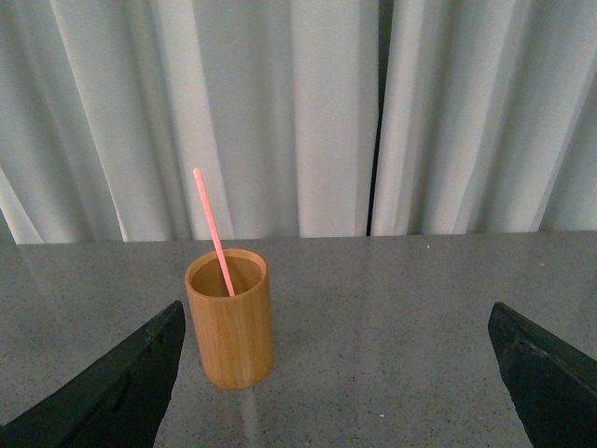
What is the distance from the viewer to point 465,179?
619mm

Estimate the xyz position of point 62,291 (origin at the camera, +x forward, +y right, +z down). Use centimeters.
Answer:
(54.5, -35.1, 9.3)

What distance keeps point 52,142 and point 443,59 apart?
2.098 feet

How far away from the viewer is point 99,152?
566 millimetres

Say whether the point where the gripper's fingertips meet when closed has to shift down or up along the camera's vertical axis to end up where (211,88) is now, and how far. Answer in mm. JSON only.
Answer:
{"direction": "up", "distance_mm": 218}

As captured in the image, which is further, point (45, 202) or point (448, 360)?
point (45, 202)

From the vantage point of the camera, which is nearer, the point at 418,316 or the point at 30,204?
the point at 418,316

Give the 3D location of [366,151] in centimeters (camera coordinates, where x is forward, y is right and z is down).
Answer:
(59.9, 10.8, -12.4)

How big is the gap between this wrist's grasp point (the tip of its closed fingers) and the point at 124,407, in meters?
0.05

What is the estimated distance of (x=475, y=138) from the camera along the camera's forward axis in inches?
22.67

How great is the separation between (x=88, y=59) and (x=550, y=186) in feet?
2.45

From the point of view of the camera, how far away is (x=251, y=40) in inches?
20.30

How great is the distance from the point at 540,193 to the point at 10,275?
887 millimetres

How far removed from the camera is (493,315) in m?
0.10

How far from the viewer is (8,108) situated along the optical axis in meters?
0.54

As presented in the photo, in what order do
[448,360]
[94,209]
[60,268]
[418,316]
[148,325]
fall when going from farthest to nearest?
[94,209], [60,268], [418,316], [448,360], [148,325]

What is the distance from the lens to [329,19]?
48.4cm

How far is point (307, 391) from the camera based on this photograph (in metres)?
0.40

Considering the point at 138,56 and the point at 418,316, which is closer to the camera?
the point at 418,316

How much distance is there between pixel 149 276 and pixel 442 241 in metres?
0.49

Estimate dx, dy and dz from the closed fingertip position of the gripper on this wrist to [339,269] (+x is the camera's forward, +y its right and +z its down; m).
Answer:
(0.485, 0.055, 0.042)

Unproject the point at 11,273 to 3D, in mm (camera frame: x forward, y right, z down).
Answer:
(586, -459, 71)

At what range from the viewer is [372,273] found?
0.57m

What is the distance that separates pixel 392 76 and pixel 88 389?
559 mm

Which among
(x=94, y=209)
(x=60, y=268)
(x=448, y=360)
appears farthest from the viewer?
(x=94, y=209)

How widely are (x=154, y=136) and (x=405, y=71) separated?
398 millimetres

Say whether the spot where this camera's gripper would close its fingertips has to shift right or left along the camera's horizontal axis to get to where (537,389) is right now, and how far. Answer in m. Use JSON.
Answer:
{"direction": "right", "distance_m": 0.045}
